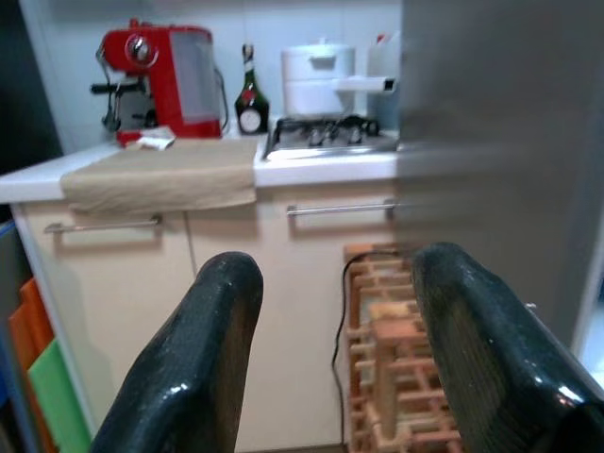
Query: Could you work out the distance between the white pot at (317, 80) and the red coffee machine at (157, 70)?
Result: roughly 37.9 centimetres
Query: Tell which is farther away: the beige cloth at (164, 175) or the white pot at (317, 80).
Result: the white pot
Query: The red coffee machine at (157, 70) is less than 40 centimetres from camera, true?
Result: nope
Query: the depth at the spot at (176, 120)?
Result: roughly 94.8 centimetres
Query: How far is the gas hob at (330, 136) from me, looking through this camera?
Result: roughly 80.1 centimetres
